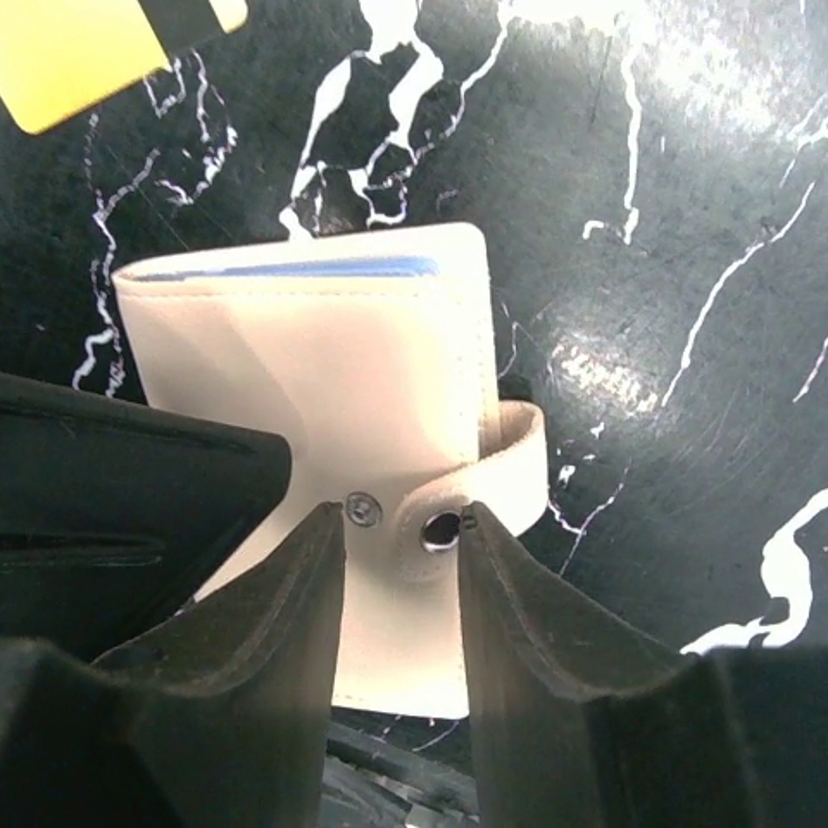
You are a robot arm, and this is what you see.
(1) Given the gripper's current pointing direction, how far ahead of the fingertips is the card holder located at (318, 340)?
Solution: 0.025 m.
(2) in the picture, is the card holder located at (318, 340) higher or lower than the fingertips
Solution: Higher.
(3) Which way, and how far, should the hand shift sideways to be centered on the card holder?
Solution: Left 0.015 m.
